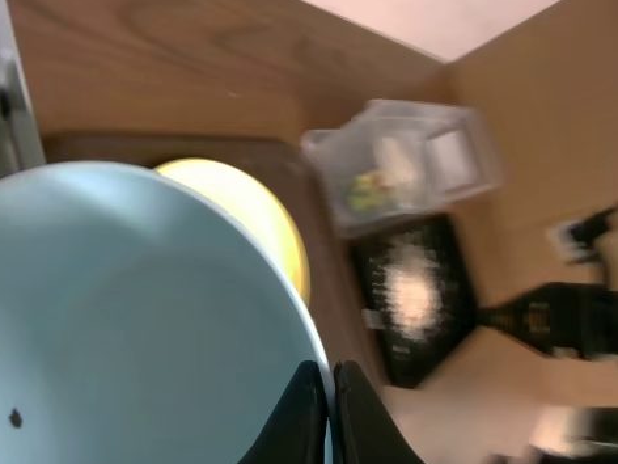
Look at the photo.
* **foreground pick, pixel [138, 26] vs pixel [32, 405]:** pixel [32, 405]
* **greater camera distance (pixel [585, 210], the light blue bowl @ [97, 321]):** pixel [585, 210]
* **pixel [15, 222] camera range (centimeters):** 12.5
